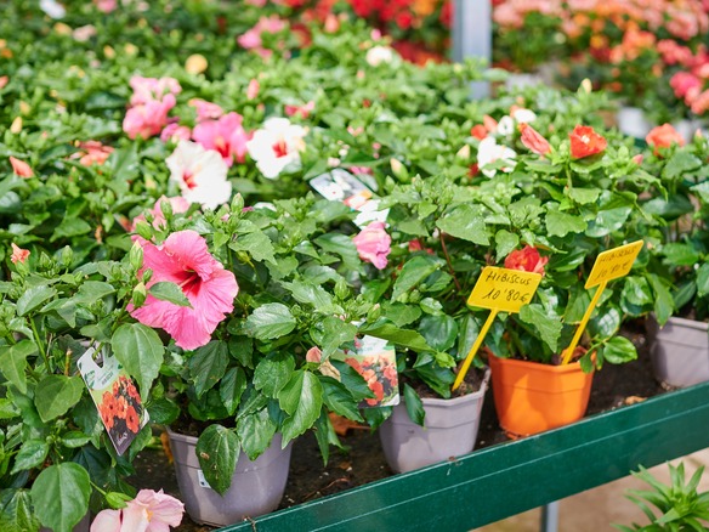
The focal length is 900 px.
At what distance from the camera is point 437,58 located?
466 cm

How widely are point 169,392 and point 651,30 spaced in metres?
3.76

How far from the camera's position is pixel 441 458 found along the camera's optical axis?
4.30ft

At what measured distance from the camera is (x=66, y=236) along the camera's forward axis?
1.45 m

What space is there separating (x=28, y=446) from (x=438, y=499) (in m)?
0.56

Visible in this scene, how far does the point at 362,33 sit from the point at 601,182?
1.55 meters

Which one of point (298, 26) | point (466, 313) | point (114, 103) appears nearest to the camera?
point (466, 313)

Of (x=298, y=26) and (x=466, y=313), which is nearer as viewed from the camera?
(x=466, y=313)

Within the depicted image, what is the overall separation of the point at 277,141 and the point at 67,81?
0.76m

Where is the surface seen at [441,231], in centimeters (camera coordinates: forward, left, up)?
(131, -13, 5)

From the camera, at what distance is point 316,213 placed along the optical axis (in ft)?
4.20

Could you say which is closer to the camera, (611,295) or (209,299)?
(209,299)

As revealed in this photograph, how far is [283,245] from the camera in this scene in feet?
3.90

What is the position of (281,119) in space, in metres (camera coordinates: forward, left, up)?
(1.60, 0.13, 0.26)

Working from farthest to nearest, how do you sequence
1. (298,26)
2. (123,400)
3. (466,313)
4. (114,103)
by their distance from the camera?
1. (298,26)
2. (114,103)
3. (466,313)
4. (123,400)

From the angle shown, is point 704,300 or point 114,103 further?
point 114,103

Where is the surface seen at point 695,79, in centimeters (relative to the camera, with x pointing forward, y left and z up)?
(354, -135, 74)

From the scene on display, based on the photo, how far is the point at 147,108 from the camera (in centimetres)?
176

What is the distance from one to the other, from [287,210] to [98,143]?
631 mm

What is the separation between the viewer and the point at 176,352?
3.85 ft

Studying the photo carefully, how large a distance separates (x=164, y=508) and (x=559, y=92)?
4.61 ft

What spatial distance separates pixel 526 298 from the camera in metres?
1.25

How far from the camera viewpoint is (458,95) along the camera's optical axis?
2110 mm
